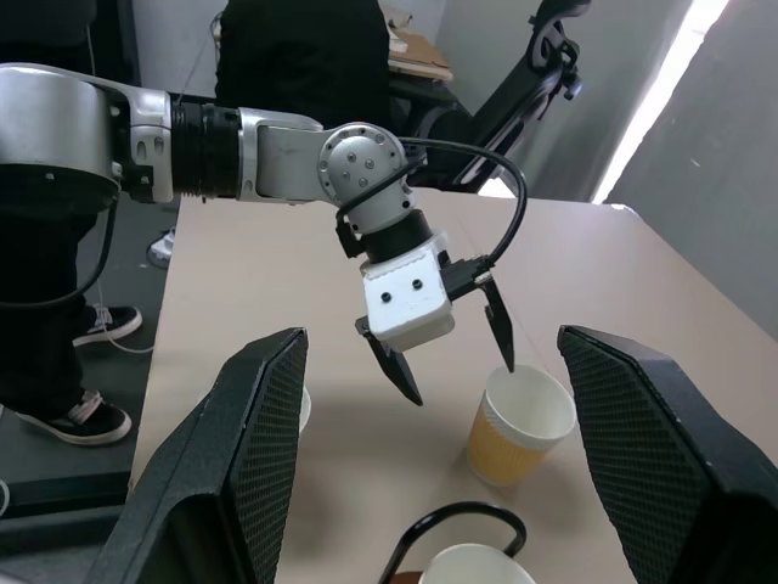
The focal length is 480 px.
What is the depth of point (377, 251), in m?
0.316
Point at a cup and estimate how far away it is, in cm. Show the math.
Position in the image: (525, 414)
Opposite edges: (468, 463), (554, 380)
Size in the image = sqrt((554 - 468)^2 + (463 - 380)^2) = 120 px
Physical size: about 10.0 cm
Distance = focal length * physical size / size in the image = 480 * 10.0 / 120 = 40.0 cm
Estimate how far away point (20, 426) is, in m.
1.098
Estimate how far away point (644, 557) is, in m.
0.072
